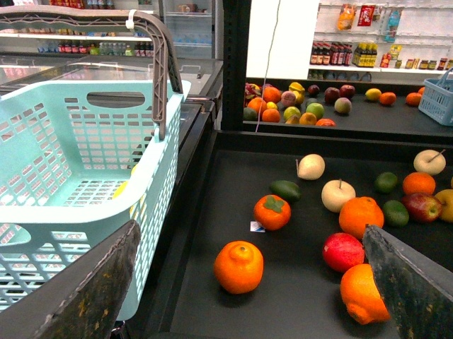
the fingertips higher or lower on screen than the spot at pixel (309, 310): higher
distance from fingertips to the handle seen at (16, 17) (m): 0.35
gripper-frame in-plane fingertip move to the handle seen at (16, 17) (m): 0.23 left and 0.06 up
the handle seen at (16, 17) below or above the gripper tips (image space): above
